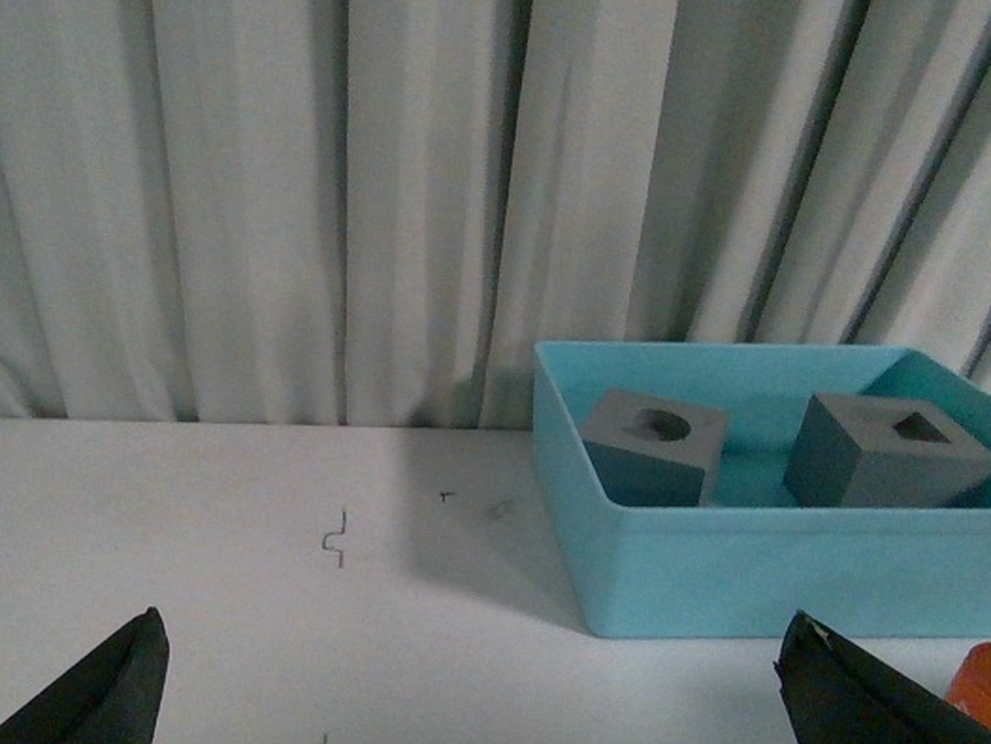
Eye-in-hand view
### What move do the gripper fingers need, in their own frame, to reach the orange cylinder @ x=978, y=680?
right by 25.3 cm, down by 18.0 cm and forward by 16.0 cm

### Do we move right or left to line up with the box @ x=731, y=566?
right

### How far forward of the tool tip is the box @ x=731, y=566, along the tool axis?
~25.6 cm

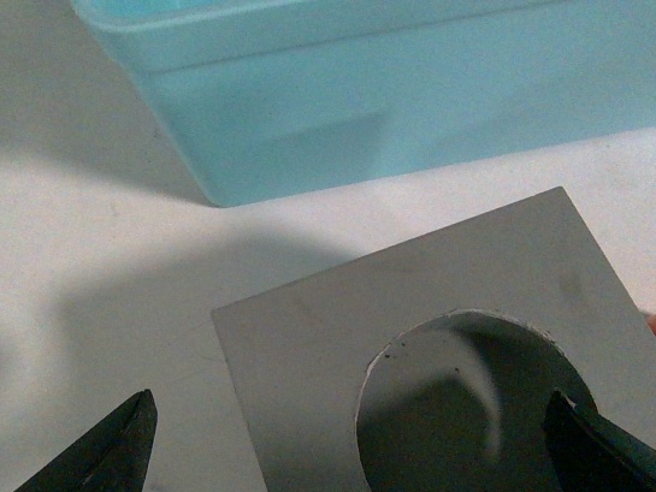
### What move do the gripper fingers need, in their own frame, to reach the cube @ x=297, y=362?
left by 0.9 cm, up by 0.8 cm and forward by 0.2 cm

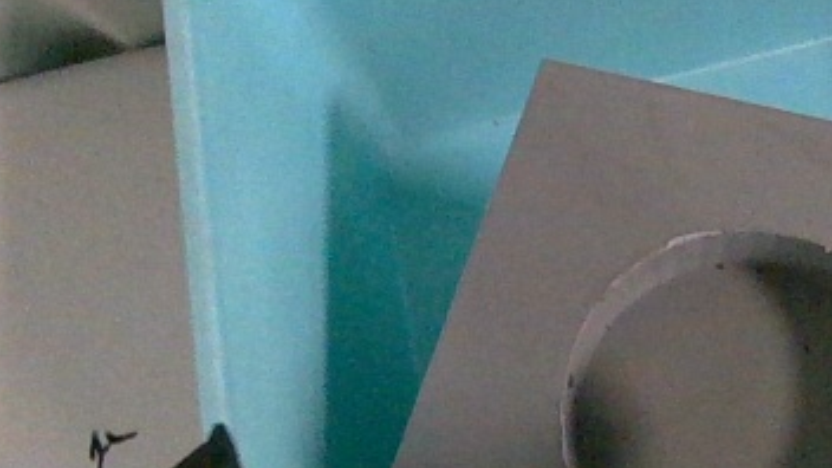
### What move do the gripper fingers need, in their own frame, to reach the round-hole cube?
right by 2.7 cm, down by 1.9 cm and forward by 2.0 cm

